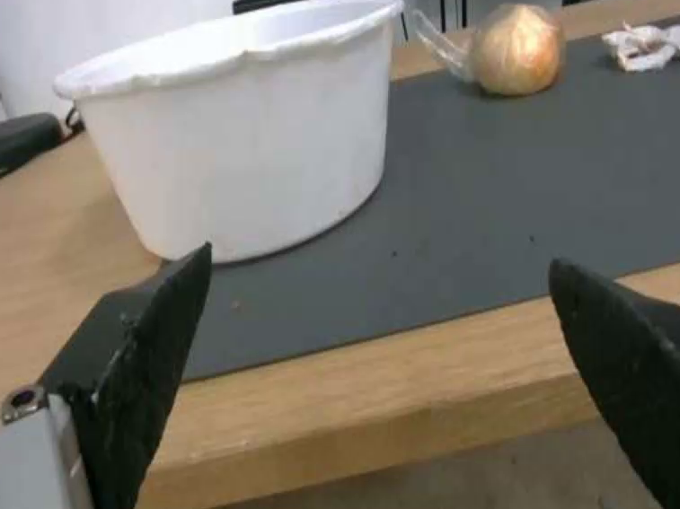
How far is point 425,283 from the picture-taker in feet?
0.747

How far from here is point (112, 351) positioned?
0.280ft

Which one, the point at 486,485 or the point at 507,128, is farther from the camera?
the point at 486,485

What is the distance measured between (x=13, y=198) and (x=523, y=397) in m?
0.518

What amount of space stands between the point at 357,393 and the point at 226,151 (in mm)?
121

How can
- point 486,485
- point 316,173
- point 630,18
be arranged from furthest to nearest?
1. point 486,485
2. point 630,18
3. point 316,173

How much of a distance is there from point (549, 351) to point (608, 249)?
7.1cm

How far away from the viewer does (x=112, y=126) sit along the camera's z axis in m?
0.239

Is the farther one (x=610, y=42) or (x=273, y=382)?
(x=610, y=42)

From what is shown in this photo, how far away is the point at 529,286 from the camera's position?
0.212 m

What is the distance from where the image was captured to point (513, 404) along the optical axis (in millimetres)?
177

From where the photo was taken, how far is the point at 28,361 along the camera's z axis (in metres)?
0.240

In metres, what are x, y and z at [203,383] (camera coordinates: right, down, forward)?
(-0.063, 0.045, 0.203)

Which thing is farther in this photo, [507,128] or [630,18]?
[630,18]

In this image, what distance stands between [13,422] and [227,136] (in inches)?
6.82

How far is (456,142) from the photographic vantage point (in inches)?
14.30

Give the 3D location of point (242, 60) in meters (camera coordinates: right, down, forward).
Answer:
(-0.047, -0.070, 0.213)

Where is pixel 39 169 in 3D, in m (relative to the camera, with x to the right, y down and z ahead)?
(-0.366, -0.078, 0.535)

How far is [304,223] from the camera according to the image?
0.271 m

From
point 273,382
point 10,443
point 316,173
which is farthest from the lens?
point 316,173

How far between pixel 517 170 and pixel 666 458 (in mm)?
243

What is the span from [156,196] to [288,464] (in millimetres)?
146

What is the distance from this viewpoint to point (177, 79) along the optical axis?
0.214m
